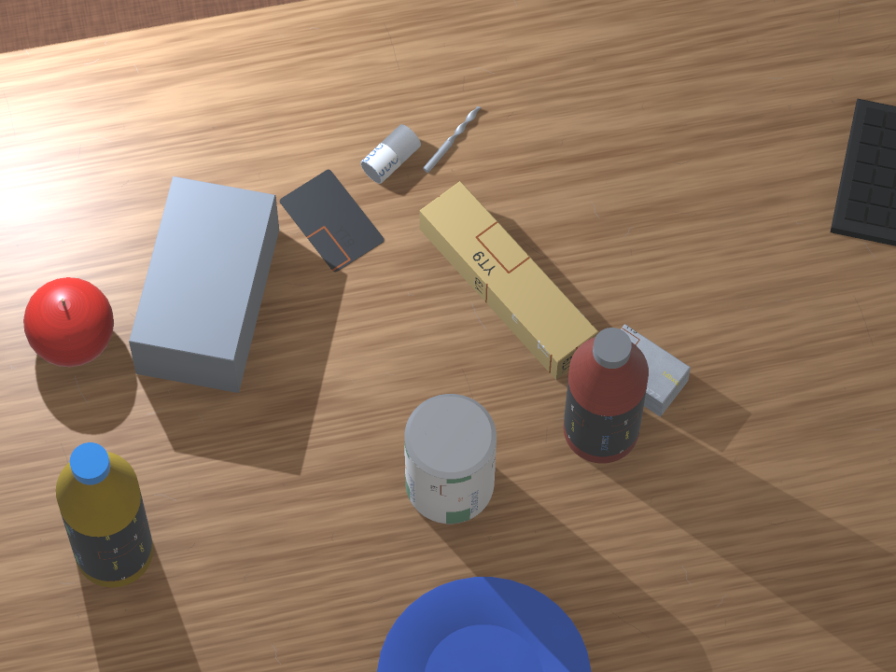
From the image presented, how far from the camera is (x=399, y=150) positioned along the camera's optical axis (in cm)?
264.4

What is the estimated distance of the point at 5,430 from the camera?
2.56 m

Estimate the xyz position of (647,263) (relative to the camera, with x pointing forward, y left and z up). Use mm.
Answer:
(2627, -172, 62)

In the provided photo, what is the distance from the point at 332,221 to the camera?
8.665ft

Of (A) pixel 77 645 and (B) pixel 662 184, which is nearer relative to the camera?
(A) pixel 77 645

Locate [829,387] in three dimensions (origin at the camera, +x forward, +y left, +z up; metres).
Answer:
(2.580, -0.323, -0.044)

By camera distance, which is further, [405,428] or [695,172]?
[695,172]

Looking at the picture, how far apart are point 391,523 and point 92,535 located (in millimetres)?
269

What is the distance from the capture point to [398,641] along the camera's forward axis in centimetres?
247.2

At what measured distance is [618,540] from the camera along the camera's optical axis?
8.277ft

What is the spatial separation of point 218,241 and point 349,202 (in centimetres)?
14.5

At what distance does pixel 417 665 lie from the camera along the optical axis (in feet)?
8.11

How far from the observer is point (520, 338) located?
259.2 cm

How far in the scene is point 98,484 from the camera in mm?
2349

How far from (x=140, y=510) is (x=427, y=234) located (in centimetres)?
38.5

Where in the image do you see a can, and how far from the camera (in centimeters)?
(450, 458), 243.3 centimeters

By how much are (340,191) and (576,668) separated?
1.576 ft
